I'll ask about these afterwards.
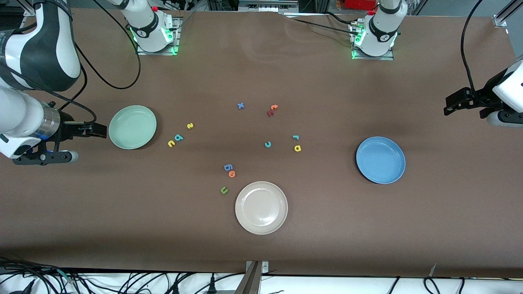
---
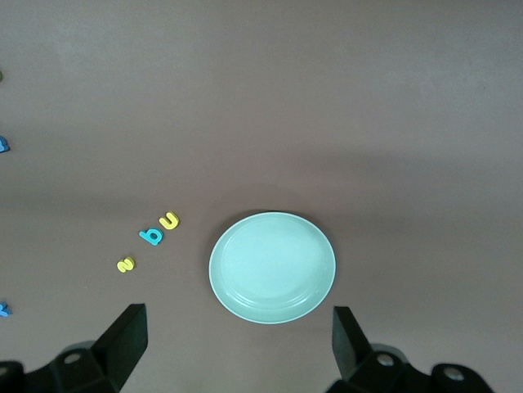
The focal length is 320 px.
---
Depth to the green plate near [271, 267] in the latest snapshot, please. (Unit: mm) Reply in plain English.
Estimated at 518 mm.
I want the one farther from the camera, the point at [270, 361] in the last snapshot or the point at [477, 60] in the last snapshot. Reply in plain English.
The more distant is the point at [270, 361] in the last snapshot.
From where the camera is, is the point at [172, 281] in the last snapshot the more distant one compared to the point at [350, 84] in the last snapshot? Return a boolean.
True
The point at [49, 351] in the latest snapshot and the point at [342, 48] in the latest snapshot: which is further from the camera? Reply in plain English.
The point at [49, 351] in the latest snapshot is more distant.
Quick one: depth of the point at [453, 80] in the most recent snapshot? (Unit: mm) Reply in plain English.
439 mm or so.
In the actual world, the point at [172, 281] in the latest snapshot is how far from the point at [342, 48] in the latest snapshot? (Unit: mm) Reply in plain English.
~436 mm
